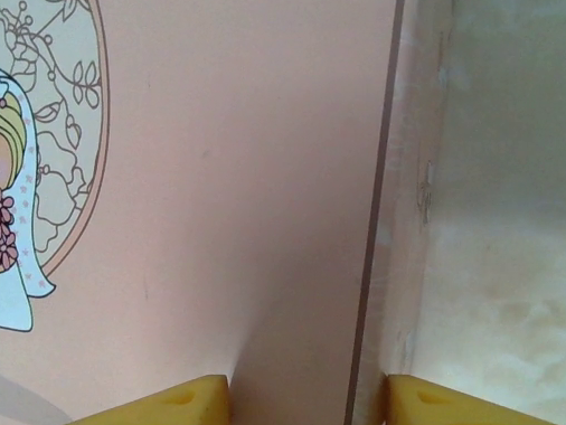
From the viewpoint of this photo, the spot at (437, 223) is 0.155 meters away.
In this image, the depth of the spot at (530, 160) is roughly 0.142 meters.
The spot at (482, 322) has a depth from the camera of 0.149 meters.
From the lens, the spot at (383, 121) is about 0.076 meters away.
